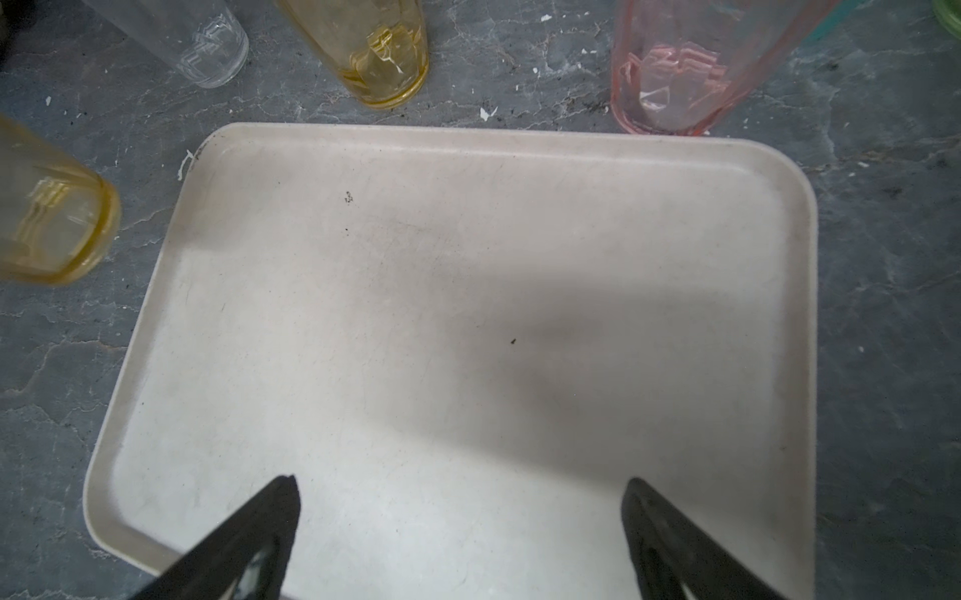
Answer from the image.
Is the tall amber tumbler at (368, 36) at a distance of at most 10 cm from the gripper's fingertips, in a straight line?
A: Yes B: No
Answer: B
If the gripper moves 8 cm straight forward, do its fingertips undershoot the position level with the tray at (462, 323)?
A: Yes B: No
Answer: A
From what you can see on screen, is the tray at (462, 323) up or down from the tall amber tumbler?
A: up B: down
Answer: B
